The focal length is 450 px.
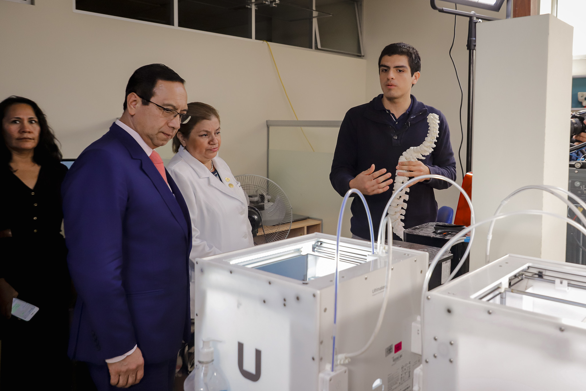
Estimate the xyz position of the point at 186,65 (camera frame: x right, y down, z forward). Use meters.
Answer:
(-0.78, -0.94, 3.28)

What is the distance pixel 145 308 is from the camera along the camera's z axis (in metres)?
1.11

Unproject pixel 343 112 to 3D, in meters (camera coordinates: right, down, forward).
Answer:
(0.51, -0.84, 4.55)

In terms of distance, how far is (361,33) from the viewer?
4723 mm

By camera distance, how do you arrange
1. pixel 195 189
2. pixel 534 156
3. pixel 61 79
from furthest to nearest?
pixel 61 79 → pixel 195 189 → pixel 534 156

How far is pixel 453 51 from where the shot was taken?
13.3 feet

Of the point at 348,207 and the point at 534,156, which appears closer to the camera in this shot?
the point at 534,156

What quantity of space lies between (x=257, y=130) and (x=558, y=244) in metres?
2.82

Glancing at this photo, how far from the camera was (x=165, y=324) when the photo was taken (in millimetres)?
1146

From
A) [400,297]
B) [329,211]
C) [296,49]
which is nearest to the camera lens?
[400,297]

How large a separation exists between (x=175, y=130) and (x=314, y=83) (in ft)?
10.2

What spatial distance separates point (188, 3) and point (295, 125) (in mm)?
1198

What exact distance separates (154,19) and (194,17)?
328 mm

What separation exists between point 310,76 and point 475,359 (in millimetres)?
3745

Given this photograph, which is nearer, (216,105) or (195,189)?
(195,189)

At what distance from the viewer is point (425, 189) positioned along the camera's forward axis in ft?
5.71

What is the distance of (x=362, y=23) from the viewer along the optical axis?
4707 mm

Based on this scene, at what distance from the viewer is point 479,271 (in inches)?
31.9

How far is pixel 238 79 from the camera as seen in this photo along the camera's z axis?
3621mm

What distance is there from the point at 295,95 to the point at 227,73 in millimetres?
748

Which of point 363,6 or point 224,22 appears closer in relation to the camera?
point 224,22

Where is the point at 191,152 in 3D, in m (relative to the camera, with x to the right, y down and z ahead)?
(-0.39, -0.16, 1.72)

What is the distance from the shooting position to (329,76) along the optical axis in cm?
434
